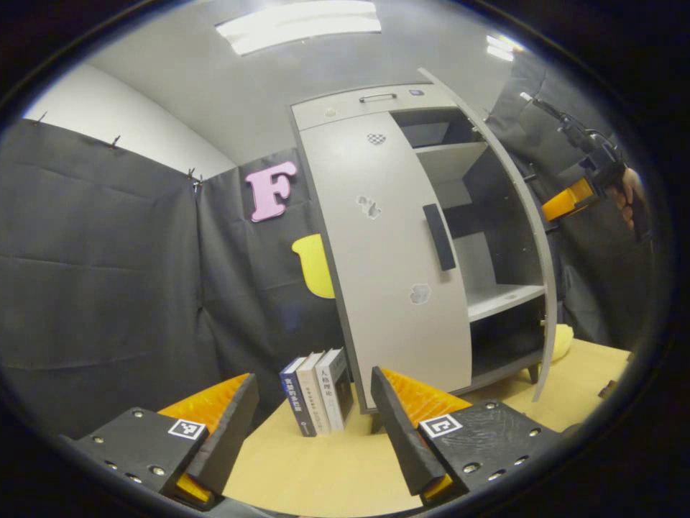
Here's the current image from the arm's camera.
Estimate depth: pixel (317, 88). Use millimetres. -> 1676 millimetres
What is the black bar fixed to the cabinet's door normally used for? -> It is a handle used to pull the door open or push it closed.
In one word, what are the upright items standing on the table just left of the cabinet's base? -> Books
Out of the shoe cabinet at pixel (420, 244) and pixel (258, 365), which is closer in? -> the shoe cabinet at pixel (420, 244)
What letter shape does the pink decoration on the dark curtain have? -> The letter F
depth of pixel (368, 173)
Use millimetres. -> 496 millimetres
